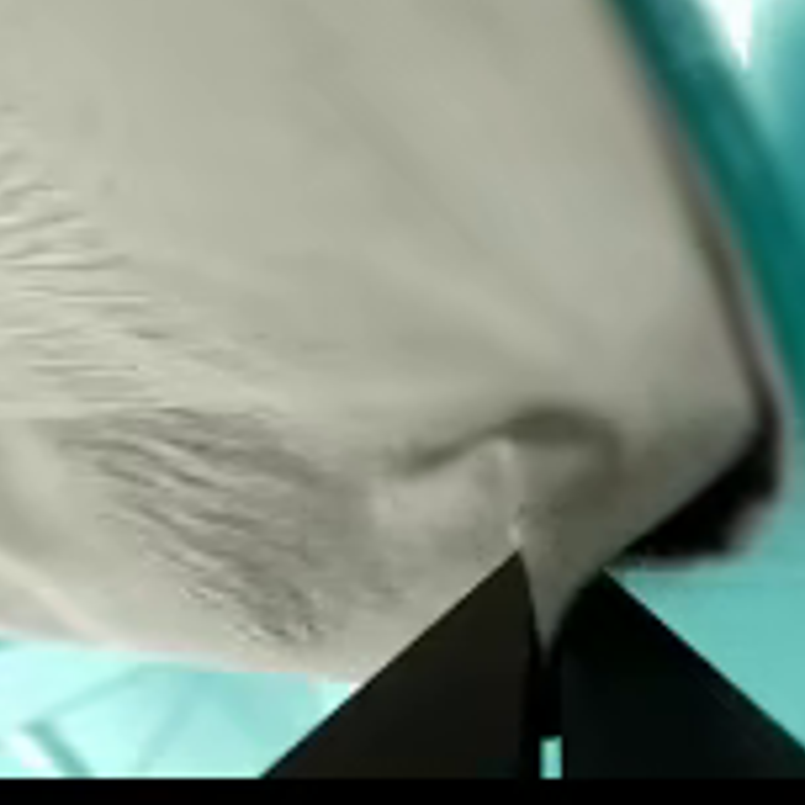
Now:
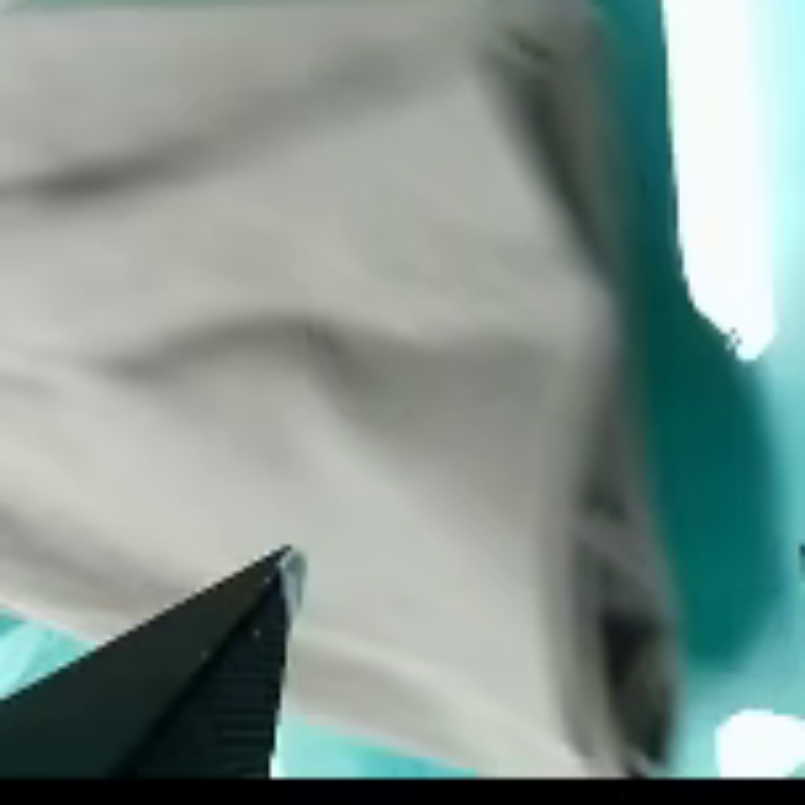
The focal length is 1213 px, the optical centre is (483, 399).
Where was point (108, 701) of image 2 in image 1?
on the gripper
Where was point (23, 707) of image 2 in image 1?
on the gripper
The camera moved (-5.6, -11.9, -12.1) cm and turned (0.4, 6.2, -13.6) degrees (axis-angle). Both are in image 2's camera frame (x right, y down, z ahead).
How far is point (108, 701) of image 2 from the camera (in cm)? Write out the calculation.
Match in image 1: it moves with the camera, so can't triangulate
Depth ≈ 11.6 cm
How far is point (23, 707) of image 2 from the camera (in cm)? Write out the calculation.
Match in image 1: it moves with the camera, so can't triangulate
Depth ≈ 11.5 cm
